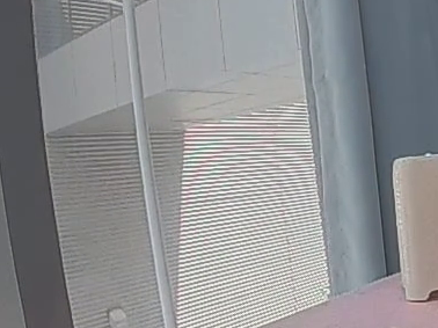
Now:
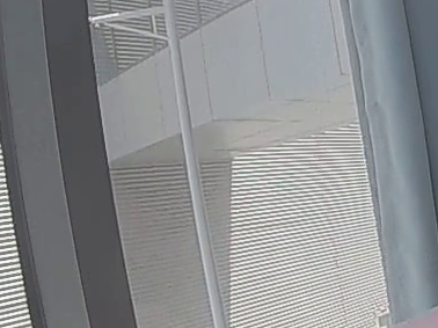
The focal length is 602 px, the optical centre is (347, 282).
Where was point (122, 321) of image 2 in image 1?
[52, 287]
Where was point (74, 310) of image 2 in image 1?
[4, 275]
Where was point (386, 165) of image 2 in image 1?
[330, 138]
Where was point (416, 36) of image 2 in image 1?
[367, 10]
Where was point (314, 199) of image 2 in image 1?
[257, 171]
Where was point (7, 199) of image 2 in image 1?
out of view
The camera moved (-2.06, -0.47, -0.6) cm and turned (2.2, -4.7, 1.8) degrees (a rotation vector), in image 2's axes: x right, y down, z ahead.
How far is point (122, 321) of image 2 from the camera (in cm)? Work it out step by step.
Match in image 1: (52, 287)
Lens distortion: too large to triangulate
Depth by eye ~ 70.7 cm
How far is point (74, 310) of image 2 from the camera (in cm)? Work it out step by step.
Match in image 1: (4, 275)
Lens distortion: too large to triangulate
Depth by eye ~ 70.3 cm
